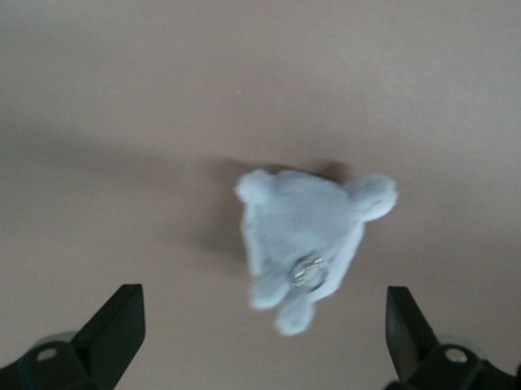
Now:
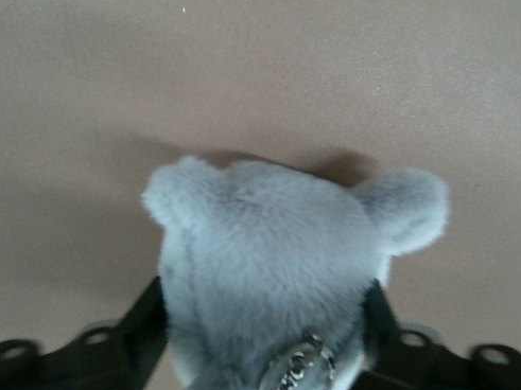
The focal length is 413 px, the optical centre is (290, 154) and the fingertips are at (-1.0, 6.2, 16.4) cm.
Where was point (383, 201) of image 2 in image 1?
[358, 192]
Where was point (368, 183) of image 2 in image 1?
[350, 183]
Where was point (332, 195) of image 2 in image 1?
[330, 188]
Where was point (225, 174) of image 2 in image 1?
[275, 178]
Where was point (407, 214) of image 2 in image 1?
[371, 198]
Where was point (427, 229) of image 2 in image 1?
[381, 206]
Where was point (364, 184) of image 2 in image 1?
[348, 184]
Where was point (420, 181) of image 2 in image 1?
[379, 181]
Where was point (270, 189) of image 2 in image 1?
[297, 185]
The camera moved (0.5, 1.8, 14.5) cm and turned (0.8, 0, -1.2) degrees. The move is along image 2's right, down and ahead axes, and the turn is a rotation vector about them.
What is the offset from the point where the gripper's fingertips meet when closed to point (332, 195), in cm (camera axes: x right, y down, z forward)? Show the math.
In image 1: (330, 188)
Lens distortion: too large to triangulate
Depth ≈ 14.8 cm
Right of the camera = (x − centre x) × depth ÷ focal length = (332 − 290) × 14.8 ÷ 413 = 1.5 cm
Down from the camera = (y − centre y) × depth ÷ focal length = (195 − 154) × 14.8 ÷ 413 = 1.5 cm
Offset = (right, down, depth) − fingertips = (1.5, 1.5, 14.8) − (-1.0, 6.2, 16.4) = (2.5, -4.7, -1.6) cm
Between the fingers? no
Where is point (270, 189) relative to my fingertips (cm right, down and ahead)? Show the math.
In image 1: (297, 185)
Lens distortion: too large to triangulate
Depth ≈ 14.5 cm
Right of the camera = (x − centre x) × depth ÷ focal length = (270 − 290) × 14.5 ÷ 413 = -0.7 cm
Down from the camera = (y − centre y) × depth ÷ focal length = (189 − 154) × 14.5 ÷ 413 = 1.2 cm
Offset = (right, down, depth) − fingertips = (-0.7, 1.2, 14.5) − (-1.0, 6.2, 16.4) = (0.3, -5.0, -1.9) cm
Between the fingers? no
